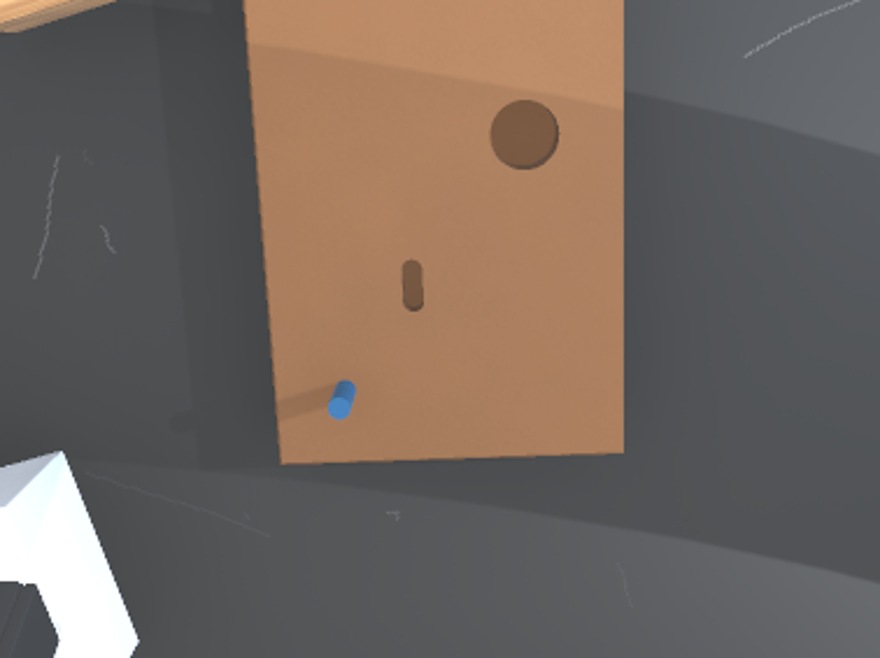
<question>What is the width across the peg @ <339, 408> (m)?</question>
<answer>0.004 metres.</answer>
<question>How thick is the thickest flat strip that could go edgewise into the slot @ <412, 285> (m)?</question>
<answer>0.004 metres.</answer>
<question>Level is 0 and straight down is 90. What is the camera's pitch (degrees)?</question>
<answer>77°.</answer>
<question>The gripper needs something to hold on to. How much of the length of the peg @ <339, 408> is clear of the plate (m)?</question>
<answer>0.012 metres.</answer>
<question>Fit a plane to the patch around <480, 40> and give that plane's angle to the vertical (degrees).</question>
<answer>90°.</answer>
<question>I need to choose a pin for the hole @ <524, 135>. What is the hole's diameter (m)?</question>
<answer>0.013 metres.</answer>
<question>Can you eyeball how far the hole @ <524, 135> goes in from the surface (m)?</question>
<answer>0.010 metres.</answer>
